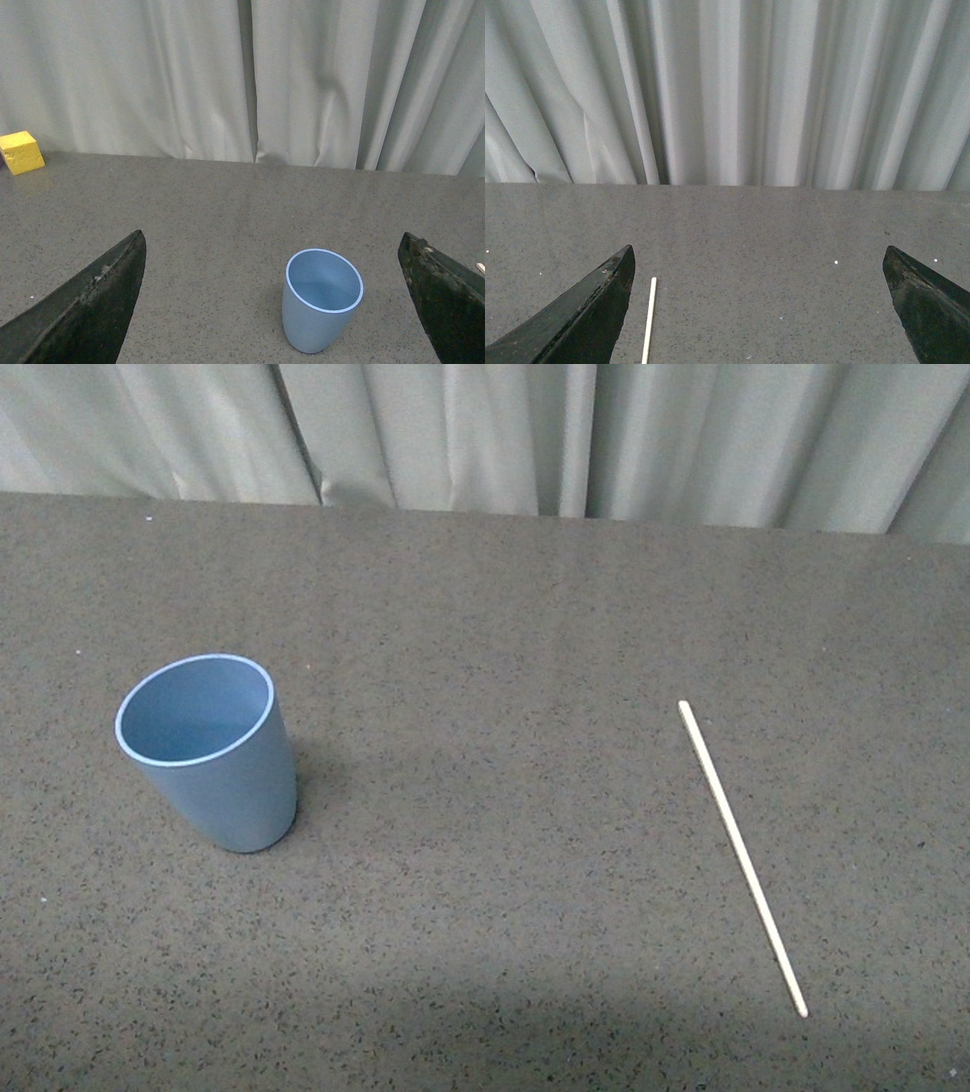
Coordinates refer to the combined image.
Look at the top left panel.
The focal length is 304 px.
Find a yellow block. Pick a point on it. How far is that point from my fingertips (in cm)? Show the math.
Where the fingertips would meet: pixel (273, 241), depth ≈ 10.2 cm
Yellow block: pixel (21, 153), depth ≈ 60.2 cm
Ahead = object depth − fingertip depth = 60.2 − 10.2 = 50.0 cm
Right of the fingertips ≈ -45.4 cm
Down from the fingertips ≈ -8.6 cm
Distance = √(ahead² + right² + down²) = √(50.0² + (-45.4)² + (-8.6)²) = 68.1 cm
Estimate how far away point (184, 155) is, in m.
0.709
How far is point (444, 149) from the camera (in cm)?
68.9
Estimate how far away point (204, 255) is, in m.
0.456
